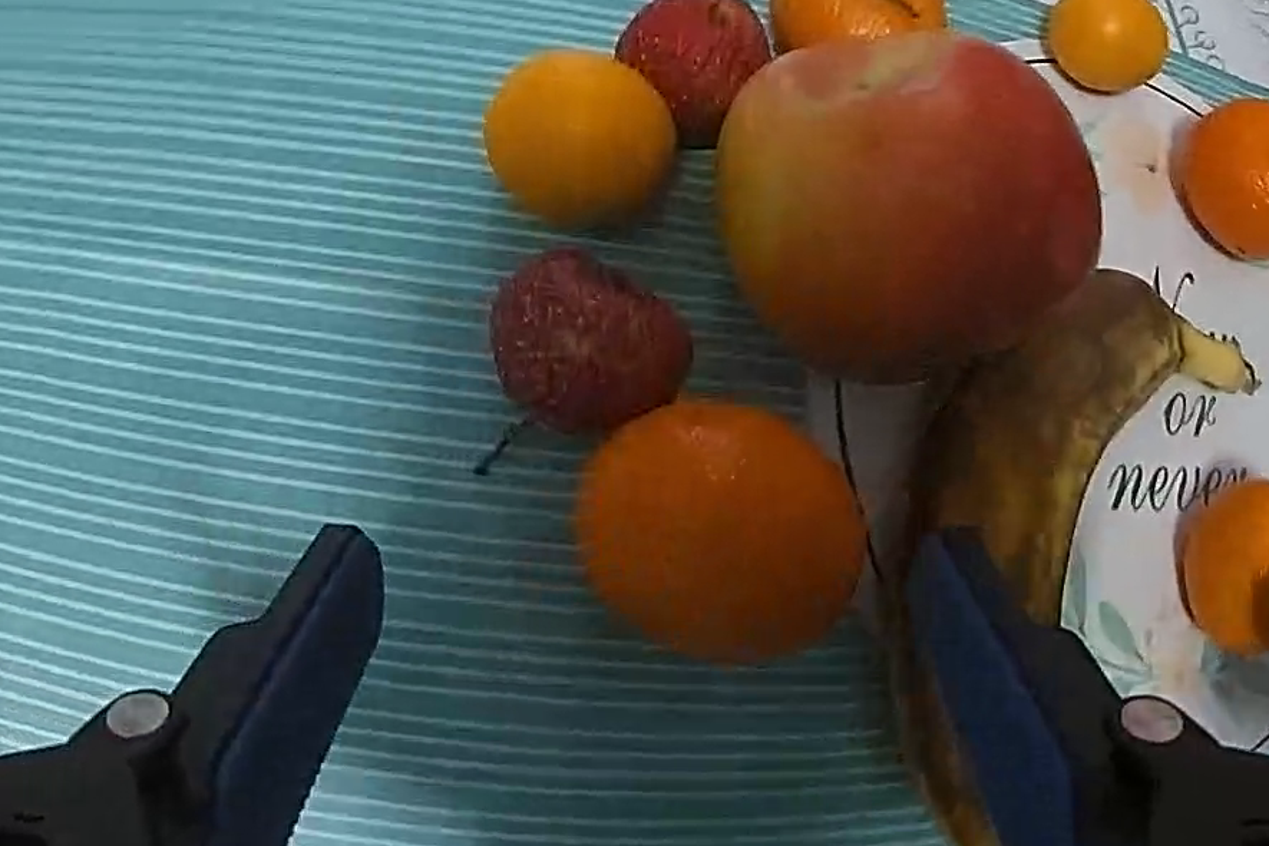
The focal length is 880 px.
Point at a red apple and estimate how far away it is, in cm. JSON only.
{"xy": [909, 204], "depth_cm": 12.2}
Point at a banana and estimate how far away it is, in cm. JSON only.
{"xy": [1013, 450], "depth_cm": 14.4}
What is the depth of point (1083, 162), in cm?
13.1
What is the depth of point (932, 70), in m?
0.13
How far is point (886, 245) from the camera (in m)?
0.12
